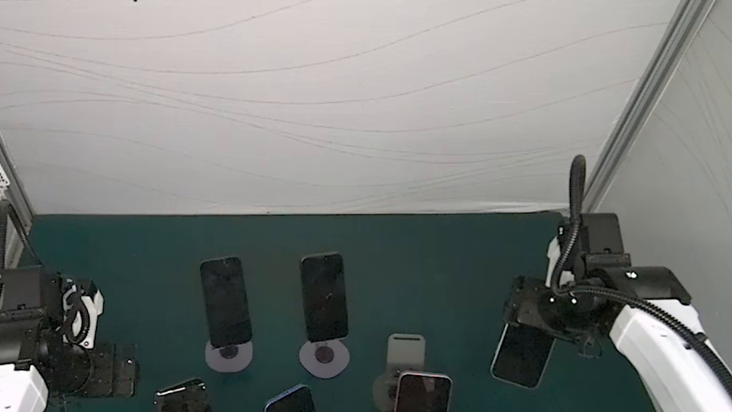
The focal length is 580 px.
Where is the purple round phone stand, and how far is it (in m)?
(324, 359), 1.023 m
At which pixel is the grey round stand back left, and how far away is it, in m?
(236, 358), 1.025 m
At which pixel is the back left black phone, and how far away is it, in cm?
(226, 306), 96.0 cm
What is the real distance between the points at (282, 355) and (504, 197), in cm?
62.9
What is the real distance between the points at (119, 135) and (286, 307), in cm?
47.3
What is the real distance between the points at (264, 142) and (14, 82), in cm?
45.3
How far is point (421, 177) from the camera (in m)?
1.226
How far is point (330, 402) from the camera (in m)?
0.987
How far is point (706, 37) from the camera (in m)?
0.934
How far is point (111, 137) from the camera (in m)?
1.130
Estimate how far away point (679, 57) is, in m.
0.977
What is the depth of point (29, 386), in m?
0.513
